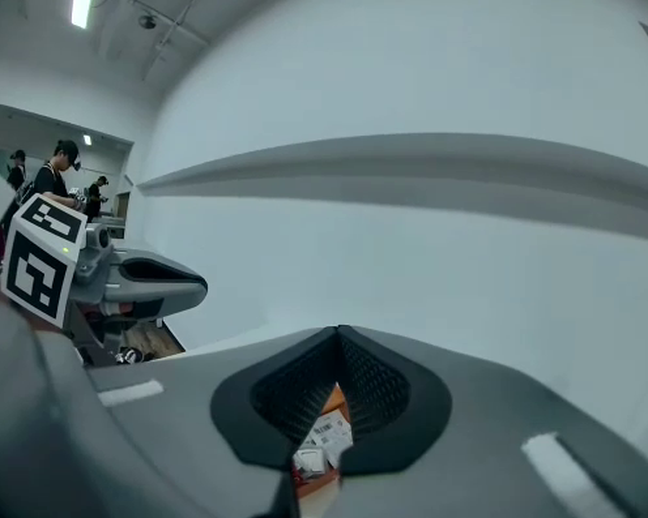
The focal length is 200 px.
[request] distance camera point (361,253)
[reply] around 24.7in
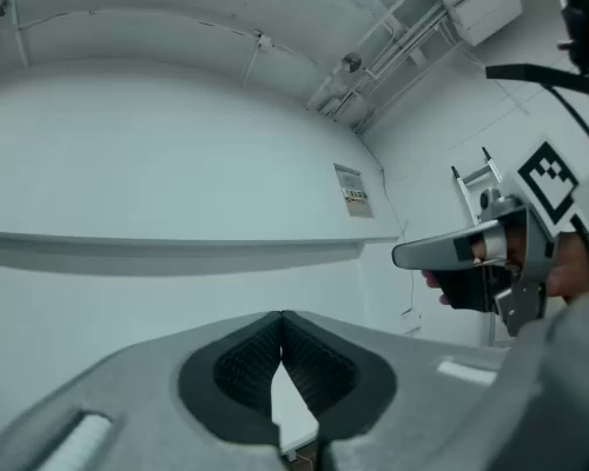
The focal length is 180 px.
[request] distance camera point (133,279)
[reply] around 25.9in
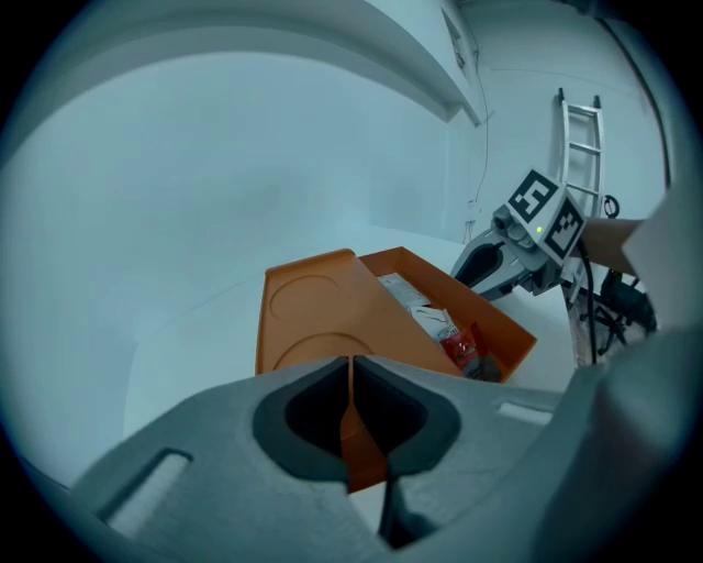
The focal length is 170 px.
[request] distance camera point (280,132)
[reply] around 11.5in
